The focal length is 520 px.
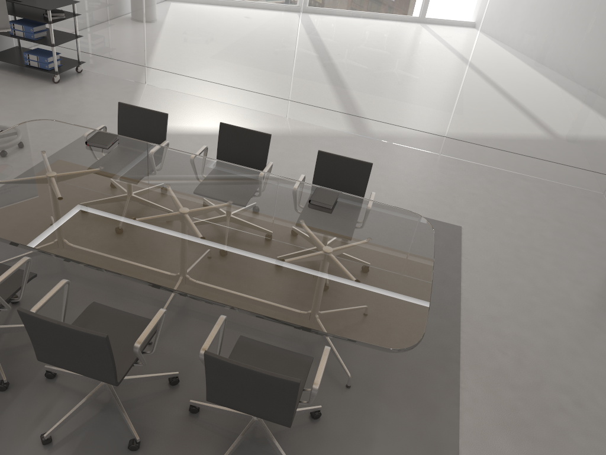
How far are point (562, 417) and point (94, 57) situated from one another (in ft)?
20.9

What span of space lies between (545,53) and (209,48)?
3683 millimetres

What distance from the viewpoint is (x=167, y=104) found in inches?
245

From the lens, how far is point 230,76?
630 cm

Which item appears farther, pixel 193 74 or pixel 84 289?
pixel 193 74

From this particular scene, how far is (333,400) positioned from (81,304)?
1.72 m

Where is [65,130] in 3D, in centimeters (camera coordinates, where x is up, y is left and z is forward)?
(70, 171, 379)

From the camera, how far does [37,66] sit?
6221 mm

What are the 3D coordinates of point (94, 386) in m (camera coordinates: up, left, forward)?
(-0.88, 1.16, 2.91)

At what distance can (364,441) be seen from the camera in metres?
2.86

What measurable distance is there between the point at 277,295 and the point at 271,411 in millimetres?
576

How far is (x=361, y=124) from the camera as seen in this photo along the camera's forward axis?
6.20 meters

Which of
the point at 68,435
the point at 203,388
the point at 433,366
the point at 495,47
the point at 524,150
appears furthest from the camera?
the point at 524,150

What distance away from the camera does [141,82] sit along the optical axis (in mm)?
6656

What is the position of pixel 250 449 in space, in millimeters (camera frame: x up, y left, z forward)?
(-1154, 275, 2726)

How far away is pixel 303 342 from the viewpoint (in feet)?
11.2

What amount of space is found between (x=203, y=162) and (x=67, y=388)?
168 cm

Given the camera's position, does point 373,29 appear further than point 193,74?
No

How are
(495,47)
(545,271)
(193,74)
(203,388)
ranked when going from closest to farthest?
(203,388), (545,271), (495,47), (193,74)

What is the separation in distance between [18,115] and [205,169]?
3.04 meters

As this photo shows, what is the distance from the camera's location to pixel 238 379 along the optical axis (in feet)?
7.33

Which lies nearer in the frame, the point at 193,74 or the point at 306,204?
the point at 306,204

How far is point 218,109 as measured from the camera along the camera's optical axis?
6325 millimetres
